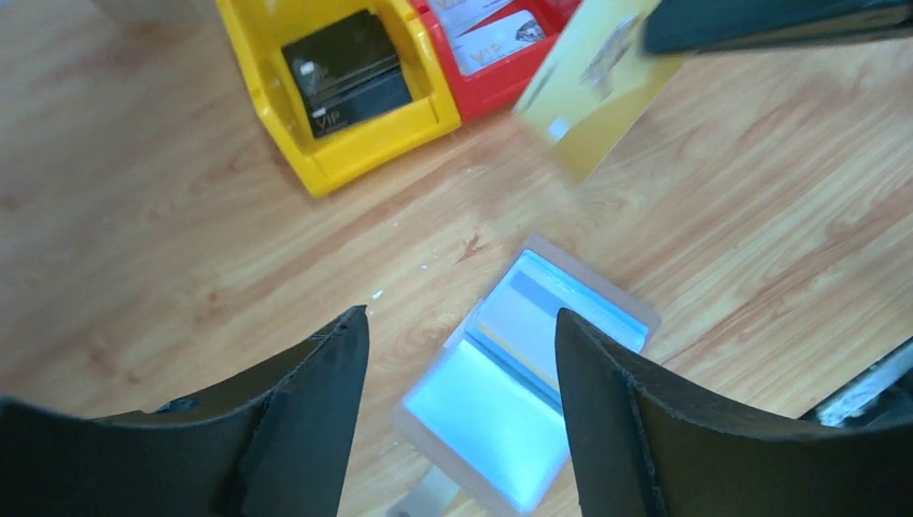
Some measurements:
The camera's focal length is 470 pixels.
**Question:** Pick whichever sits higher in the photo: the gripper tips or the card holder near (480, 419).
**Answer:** The gripper tips.

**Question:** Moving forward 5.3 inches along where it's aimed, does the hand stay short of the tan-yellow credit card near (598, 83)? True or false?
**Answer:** False.

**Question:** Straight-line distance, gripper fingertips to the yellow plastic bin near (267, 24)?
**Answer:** Approx. 35.6 centimeters.

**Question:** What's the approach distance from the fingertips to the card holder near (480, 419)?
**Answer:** Approx. 2.1 centimeters.

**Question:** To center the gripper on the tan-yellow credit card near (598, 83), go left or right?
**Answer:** Right.

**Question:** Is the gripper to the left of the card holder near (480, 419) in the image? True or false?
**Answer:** True.

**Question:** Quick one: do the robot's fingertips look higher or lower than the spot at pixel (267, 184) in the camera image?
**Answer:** Lower.

